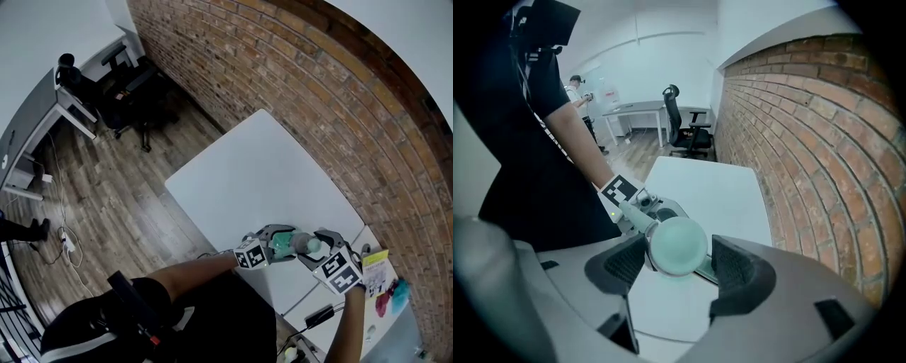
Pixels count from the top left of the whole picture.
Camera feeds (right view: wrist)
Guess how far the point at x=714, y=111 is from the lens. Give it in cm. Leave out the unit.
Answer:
182.9
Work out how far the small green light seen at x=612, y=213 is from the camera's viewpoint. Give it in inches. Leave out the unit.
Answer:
6.9
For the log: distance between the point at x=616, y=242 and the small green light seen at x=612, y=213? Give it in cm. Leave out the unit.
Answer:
13.6
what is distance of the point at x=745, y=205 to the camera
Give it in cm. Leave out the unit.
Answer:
42.3
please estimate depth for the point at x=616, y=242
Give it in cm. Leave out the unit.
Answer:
6.4
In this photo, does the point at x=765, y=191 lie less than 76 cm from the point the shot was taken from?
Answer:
yes
